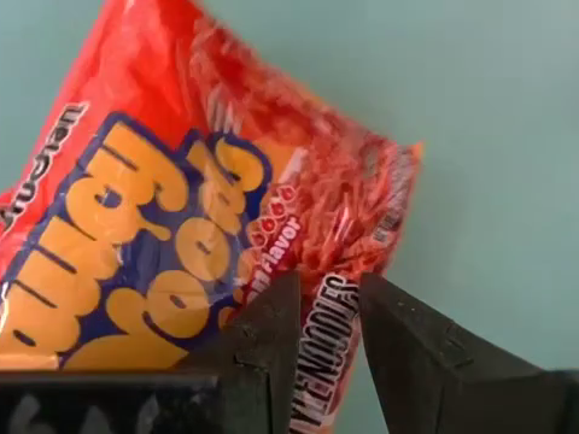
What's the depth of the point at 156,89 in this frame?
9.7 cm
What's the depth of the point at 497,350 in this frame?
6.3 cm
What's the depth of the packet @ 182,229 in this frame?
9.5 cm
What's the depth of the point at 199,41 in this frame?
10.6 cm
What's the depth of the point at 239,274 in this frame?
10.0 cm
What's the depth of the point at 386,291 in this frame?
9.1 cm
